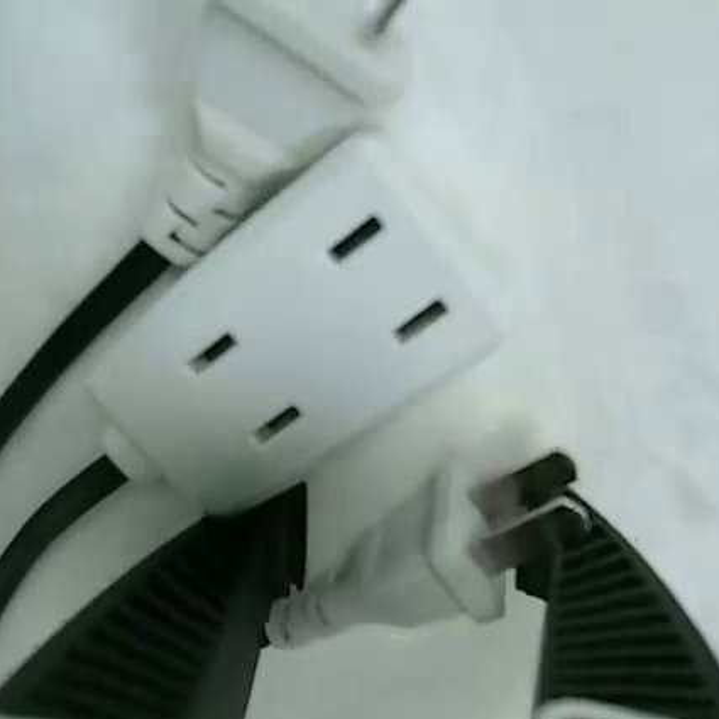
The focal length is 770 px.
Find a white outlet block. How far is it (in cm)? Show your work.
Location: (345, 300)
Opposite edges: (213, 251), (356, 432)
Apparent size = sqrt((356 - 213)^2 + (432 - 251)^2) = 231 px
Actual size: about 3.2 cm
Depth = focal length * actual size / apparent size = 770 * 3.2 / 231 = 10.7 cm
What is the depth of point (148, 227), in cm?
10.6
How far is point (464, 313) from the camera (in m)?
0.10
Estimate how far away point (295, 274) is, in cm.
10.1
